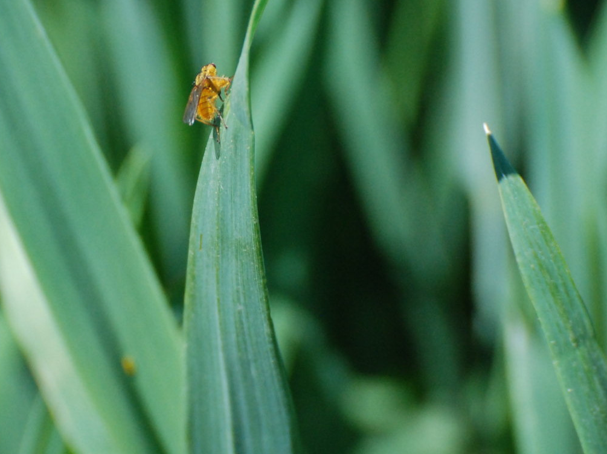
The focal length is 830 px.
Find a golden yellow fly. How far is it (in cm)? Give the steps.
Position in the image: (207, 99)
Opposite edges: (209, 64), (217, 143)
Size in the image = sqrt((217 - 209)^2 + (143 - 64)^2) = 79 px
Physical size: about 1.0 cm
Distance = focal length * physical size / size in the image = 830 * 1.0 / 79 = 10.5 cm
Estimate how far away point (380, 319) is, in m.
0.148
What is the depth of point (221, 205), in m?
0.070
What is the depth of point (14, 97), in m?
0.084
